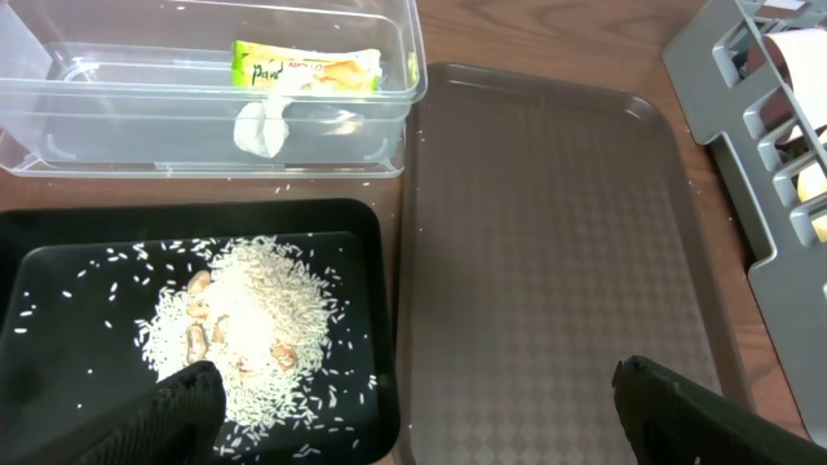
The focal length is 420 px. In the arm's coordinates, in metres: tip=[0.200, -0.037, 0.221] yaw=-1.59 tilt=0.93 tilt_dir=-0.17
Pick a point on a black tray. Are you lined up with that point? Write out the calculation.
Black tray: at (53, 239)
Where the gripper would land, going straight down: (350, 421)
Gap right in the image ≈ -0.228 m
Gap up in the image ≈ 0.118 m
Image right, in the arm's axes = (cos(yaw), sin(yaw)) = (cos(-1.59), sin(-1.59)) = (-0.019, -1.000)
Image up, in the arm's axes = (-sin(yaw), cos(yaw)) = (1.000, -0.019)
Move = gap right × image right + gap up × image up = -0.228 × (-0.019, -1.000) + 0.118 × (1.000, -0.019) = (0.122, 0.226) m
New position = tip + move = (0.200, -0.037) + (0.122, 0.226) = (0.322, 0.189) m
Distance to move = √(0.122² + 0.226²) = 0.257 m
Lined up (within 0.02 m)? 0.257 ≥ 0.02, so no
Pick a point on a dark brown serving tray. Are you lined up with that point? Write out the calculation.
Dark brown serving tray: at (558, 282)
Where the gripper would land, going straight down: (350, 421)
Gap right in the image ≈ 0.175 m
Gap up in the image ≈ 0.117 m
Image right, in the arm's axes = (cos(yaw), sin(yaw)) = (cos(-1.59), sin(-1.59)) = (-0.019, -1.000)
Image up, in the arm's axes = (-sin(yaw), cos(yaw)) = (1.000, -0.019)
Move = gap right × image right + gap up × image up = 0.175 × (-0.019, -1.000) + 0.117 × (1.000, -0.019) = (0.114, -0.177) m
New position = tip + move = (0.200, -0.037) + (0.114, -0.177) = (0.314, -0.214) m
Distance to move = √(0.114² + (-0.177)²) = 0.211 m
Lined up (within 0.02 m)? 0.211 ≥ 0.02, so no
